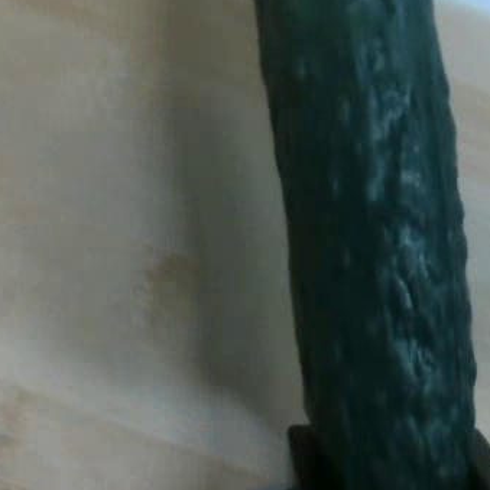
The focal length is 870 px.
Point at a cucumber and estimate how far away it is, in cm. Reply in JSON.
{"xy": [353, 71], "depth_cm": 13.9}
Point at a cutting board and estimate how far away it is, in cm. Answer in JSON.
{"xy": [38, 341], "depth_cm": 22.4}
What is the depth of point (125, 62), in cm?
23.2
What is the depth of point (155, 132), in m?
0.231
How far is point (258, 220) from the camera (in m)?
0.232
